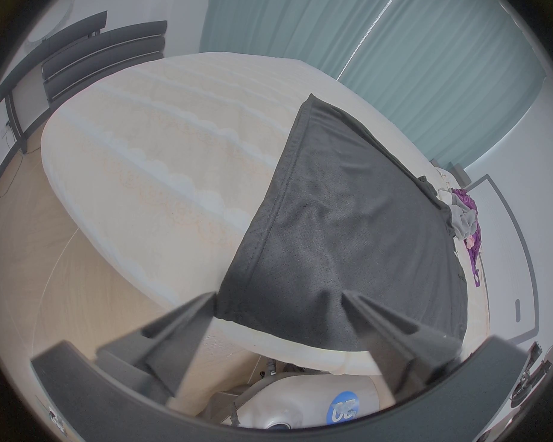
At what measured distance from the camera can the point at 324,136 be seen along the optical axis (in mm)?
220

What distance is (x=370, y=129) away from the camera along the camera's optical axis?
399 mm

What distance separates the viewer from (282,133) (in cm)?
18.8

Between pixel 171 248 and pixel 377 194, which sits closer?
pixel 171 248

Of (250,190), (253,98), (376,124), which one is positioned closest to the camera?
(250,190)

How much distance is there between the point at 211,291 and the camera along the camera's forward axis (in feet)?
0.304

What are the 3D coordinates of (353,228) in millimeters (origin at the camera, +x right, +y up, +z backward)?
(81, -9, -153)

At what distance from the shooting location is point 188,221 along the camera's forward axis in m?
0.102

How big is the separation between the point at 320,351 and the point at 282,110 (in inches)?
12.40

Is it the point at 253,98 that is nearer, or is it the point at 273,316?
the point at 273,316

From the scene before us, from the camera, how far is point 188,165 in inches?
4.66

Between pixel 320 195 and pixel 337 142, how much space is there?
13.5cm

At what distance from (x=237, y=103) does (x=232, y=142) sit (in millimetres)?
99

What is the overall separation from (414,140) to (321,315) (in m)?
1.921

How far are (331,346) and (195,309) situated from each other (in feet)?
0.363

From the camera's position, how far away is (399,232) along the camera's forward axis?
190mm

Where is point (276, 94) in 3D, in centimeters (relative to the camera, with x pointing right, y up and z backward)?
(-0.2, 25.5, -25.7)

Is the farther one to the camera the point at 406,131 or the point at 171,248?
the point at 406,131

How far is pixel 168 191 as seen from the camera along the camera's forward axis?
104 millimetres

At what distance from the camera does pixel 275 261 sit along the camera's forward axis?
111 mm

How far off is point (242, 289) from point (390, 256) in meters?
0.174

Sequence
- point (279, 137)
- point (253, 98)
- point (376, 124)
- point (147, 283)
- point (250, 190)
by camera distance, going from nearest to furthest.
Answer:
1. point (147, 283)
2. point (250, 190)
3. point (279, 137)
4. point (253, 98)
5. point (376, 124)

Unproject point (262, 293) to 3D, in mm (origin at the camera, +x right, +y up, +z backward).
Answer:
(-10, -49, -99)
